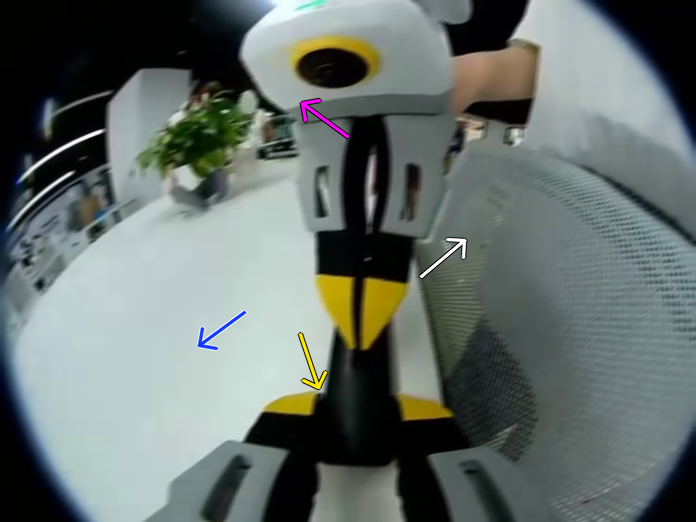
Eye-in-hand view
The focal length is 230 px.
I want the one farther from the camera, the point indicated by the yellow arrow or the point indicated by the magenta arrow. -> the point indicated by the yellow arrow
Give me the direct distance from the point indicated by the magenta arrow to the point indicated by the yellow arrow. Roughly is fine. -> About 6 inches.
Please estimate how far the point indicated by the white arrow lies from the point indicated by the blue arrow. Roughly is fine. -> My estimate is 10 inches.
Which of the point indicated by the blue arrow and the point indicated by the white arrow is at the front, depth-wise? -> The nearer one is the point indicated by the blue arrow.
